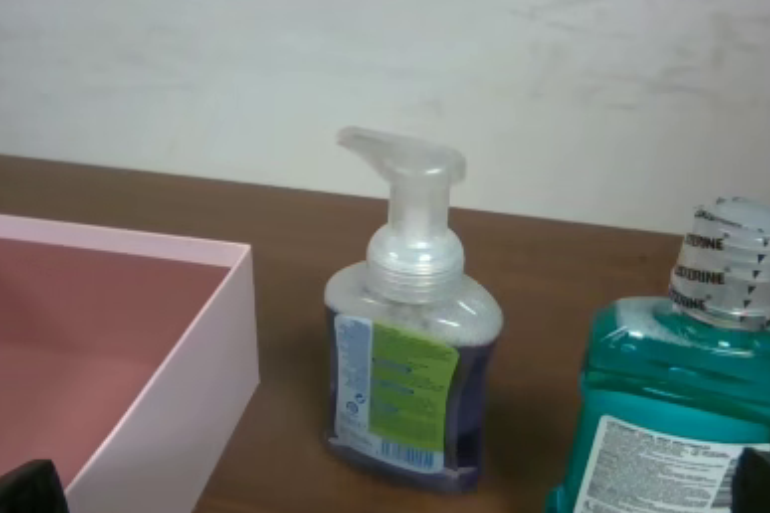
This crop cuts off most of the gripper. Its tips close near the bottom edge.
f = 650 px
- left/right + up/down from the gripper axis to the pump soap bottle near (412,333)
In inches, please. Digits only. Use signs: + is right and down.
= [0.6, 2.7]
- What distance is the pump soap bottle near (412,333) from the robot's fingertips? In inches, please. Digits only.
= 7.0
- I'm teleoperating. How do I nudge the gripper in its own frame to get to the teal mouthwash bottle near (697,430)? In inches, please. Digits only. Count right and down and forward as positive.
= [4.2, 2.7, 3.9]
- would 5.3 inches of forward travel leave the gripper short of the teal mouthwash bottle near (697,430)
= nope
